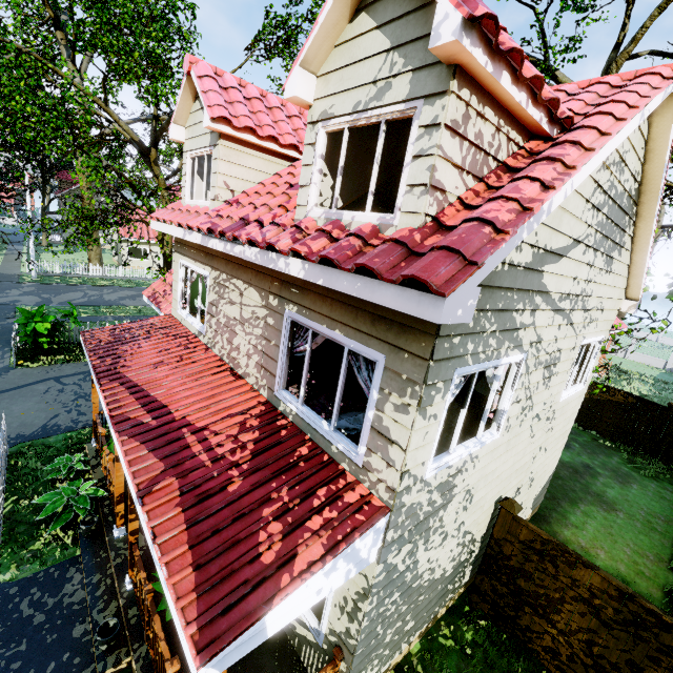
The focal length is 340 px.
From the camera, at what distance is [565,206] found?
405 cm

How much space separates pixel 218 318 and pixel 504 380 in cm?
535

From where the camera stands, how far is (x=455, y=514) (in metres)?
5.07

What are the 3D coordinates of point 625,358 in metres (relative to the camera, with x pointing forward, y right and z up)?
(35.22, 30.21, -2.26)

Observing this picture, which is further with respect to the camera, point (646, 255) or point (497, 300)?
point (646, 255)

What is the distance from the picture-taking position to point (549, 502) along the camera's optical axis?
34.2 feet

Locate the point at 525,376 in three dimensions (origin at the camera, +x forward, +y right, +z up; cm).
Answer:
(518, 291, -62)

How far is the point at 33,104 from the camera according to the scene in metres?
7.56

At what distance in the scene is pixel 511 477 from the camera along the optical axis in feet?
21.7

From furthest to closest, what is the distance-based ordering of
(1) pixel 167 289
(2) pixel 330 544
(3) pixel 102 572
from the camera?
(1) pixel 167 289 > (3) pixel 102 572 > (2) pixel 330 544

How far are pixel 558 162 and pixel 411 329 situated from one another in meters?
2.20

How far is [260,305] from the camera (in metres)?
5.55

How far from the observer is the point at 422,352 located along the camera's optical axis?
3.23 metres

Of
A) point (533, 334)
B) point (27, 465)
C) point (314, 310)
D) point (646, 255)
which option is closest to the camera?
point (314, 310)

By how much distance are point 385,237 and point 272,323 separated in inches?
98.0

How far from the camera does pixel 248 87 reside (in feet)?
23.4

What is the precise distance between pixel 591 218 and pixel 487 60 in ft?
10.4

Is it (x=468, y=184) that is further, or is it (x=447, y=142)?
(x=468, y=184)

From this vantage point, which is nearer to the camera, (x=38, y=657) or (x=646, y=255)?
(x=38, y=657)

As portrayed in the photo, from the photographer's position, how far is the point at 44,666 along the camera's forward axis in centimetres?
493

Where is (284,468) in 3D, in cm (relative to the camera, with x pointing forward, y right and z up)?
(414, -64, -162)

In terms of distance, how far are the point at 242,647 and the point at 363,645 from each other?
2407 mm

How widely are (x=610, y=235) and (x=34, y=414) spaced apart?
50.1ft
